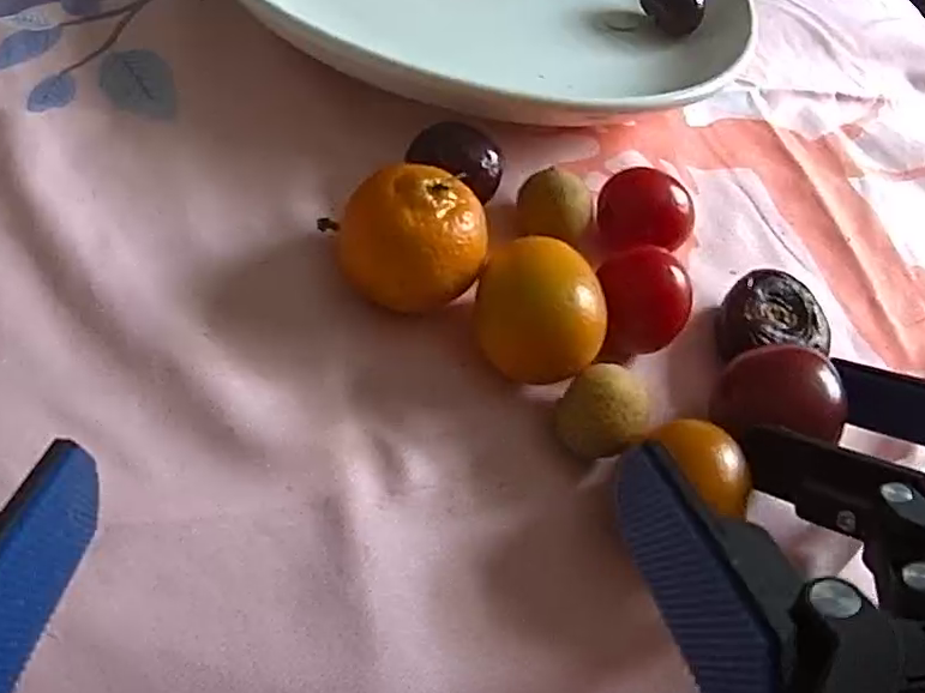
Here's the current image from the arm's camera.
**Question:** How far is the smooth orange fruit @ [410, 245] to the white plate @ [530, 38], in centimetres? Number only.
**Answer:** 14.4

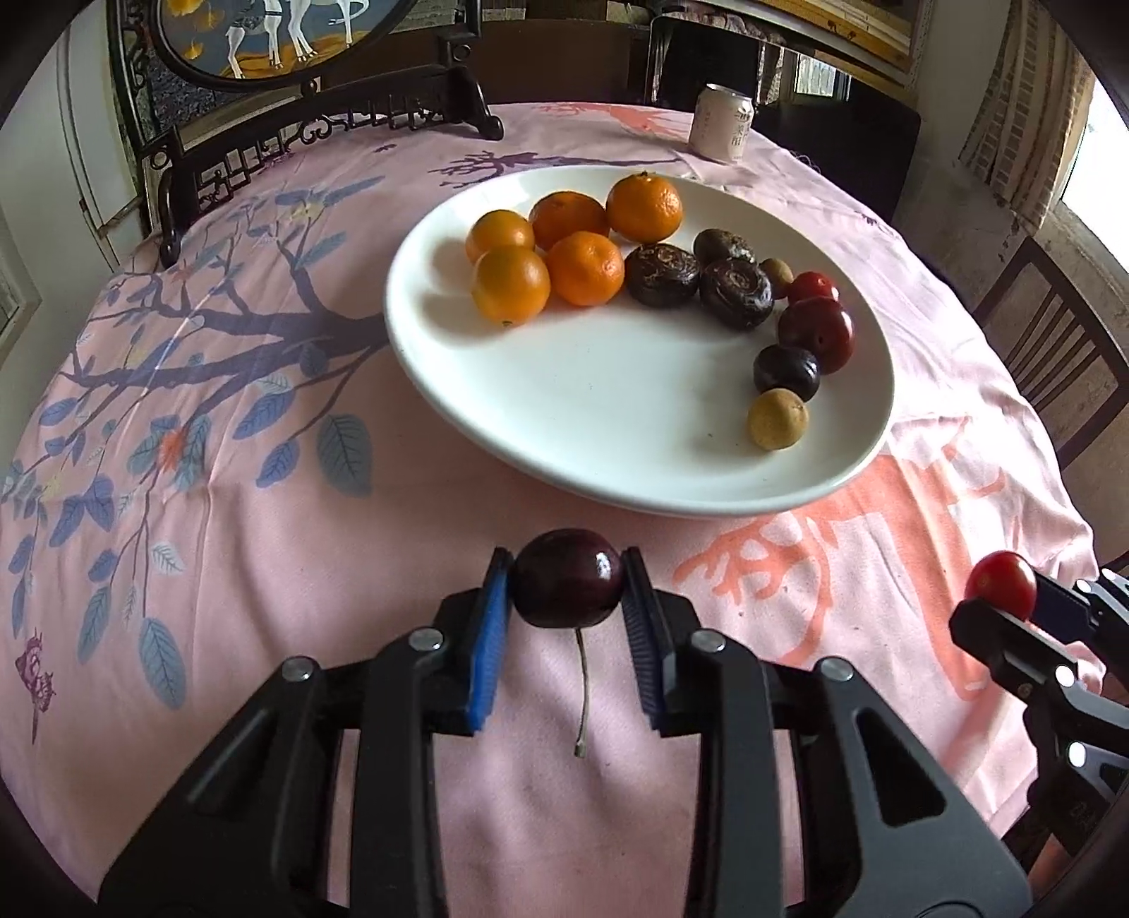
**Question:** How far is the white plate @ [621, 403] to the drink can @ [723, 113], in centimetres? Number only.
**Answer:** 40.0

